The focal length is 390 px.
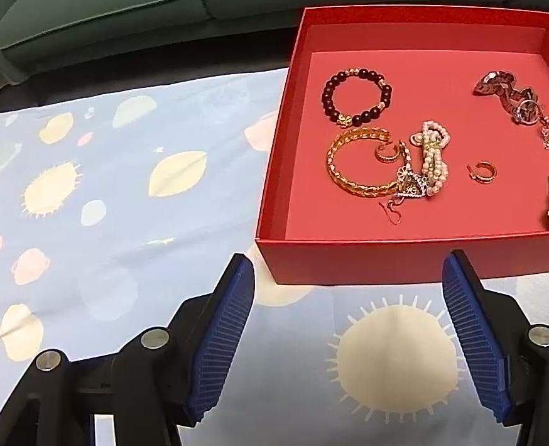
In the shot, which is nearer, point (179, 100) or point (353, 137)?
point (353, 137)

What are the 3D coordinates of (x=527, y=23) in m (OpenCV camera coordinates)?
(0.230, -0.181, 0.269)

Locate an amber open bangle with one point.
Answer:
(360, 163)

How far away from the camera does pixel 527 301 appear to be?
180 millimetres

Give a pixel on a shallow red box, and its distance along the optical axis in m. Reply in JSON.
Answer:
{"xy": [463, 213], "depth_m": 0.222}

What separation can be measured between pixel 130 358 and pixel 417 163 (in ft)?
0.747

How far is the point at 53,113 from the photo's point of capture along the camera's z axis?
1.266 feet

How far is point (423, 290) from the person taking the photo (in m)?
0.201

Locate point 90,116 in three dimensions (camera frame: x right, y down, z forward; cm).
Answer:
(-19.6, -10.1, 36.2)

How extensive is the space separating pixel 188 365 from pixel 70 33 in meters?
1.038

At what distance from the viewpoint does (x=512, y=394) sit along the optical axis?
0.059 metres

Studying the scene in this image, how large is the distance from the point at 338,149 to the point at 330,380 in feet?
0.519

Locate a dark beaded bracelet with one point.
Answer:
(356, 95)

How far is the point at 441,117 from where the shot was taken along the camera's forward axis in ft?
0.890

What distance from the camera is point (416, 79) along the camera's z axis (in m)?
0.300

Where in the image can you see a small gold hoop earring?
(483, 172)

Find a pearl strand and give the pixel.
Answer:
(433, 157)

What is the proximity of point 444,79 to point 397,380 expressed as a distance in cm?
24.9

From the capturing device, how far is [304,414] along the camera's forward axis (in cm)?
17.9

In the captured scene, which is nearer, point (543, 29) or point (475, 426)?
point (475, 426)

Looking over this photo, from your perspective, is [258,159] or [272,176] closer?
[272,176]

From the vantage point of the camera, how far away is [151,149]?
12.32 inches
